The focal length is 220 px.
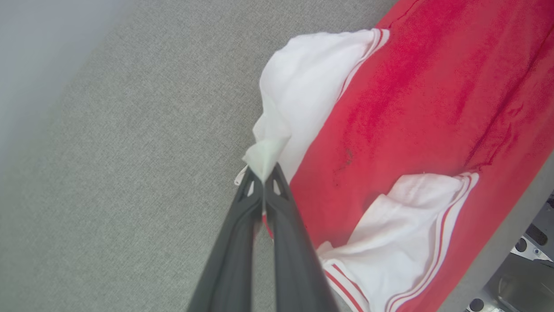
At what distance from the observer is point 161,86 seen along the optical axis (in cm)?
22.9

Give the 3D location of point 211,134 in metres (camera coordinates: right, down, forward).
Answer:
(-0.066, -0.022, 0.219)

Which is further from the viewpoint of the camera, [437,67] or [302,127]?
[437,67]

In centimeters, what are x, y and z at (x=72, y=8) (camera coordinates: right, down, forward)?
(-32.9, -23.7, 32.0)

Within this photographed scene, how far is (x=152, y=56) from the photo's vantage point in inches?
9.21

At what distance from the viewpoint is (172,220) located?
21.8 cm

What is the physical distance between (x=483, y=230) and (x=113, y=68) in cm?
42.4

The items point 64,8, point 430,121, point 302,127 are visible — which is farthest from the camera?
point 64,8

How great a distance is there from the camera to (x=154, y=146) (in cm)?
22.4

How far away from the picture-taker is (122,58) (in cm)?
24.0

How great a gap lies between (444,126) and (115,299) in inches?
14.79

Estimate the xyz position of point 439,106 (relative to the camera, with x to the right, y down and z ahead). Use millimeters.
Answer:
(157, -48, 208)

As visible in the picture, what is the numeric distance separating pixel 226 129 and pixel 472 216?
24.9cm

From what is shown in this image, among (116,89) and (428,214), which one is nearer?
(428,214)

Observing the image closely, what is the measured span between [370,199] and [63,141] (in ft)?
1.12

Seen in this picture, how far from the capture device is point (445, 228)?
192 mm

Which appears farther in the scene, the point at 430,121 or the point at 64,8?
the point at 64,8

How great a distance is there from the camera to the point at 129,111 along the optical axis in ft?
0.76

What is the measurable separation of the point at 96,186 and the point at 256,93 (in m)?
0.20

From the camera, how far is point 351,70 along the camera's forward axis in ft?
0.63

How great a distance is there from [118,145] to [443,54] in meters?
0.35

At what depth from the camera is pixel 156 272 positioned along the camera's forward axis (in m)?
0.22

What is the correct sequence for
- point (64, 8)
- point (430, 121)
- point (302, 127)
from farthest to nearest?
point (64, 8) → point (430, 121) → point (302, 127)
